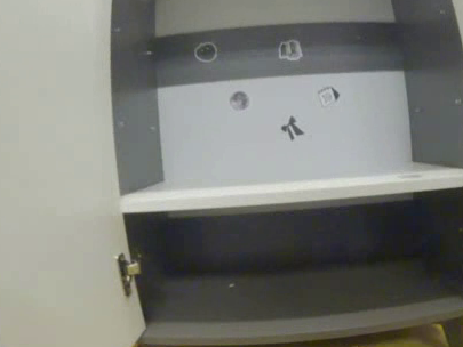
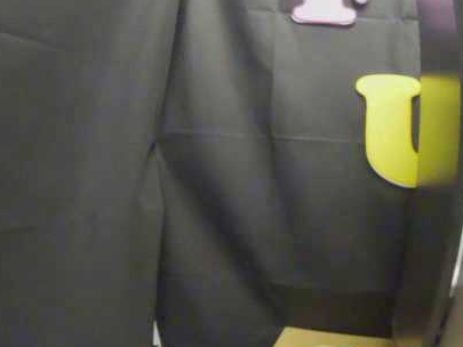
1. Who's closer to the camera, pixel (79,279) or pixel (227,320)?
pixel (79,279)
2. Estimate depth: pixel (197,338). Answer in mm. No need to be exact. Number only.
969
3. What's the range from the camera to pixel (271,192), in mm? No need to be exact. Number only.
899
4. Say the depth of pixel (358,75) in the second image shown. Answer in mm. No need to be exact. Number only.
874
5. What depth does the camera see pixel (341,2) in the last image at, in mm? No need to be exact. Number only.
917
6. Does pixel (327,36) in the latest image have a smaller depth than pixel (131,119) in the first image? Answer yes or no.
no
